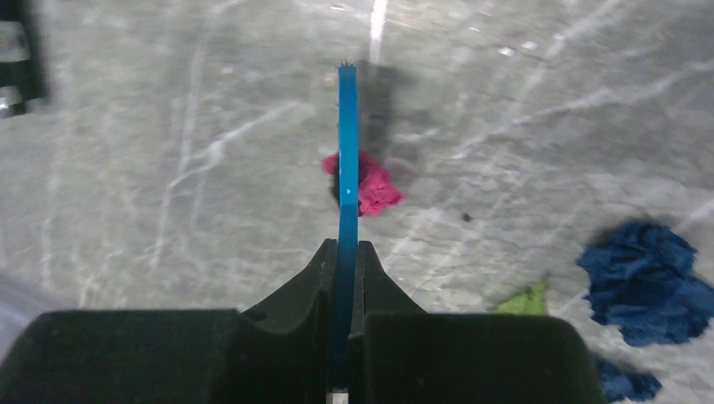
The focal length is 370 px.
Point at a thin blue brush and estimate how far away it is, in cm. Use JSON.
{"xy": [348, 267], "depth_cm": 11.1}
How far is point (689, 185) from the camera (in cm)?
17.7
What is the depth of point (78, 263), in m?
0.41
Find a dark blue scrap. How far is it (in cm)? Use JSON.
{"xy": [647, 298], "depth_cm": 17.6}
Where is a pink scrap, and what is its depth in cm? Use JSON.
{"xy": [380, 195], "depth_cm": 20.9}
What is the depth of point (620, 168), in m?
0.18
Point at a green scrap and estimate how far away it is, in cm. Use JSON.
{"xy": [526, 303], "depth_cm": 22.7}
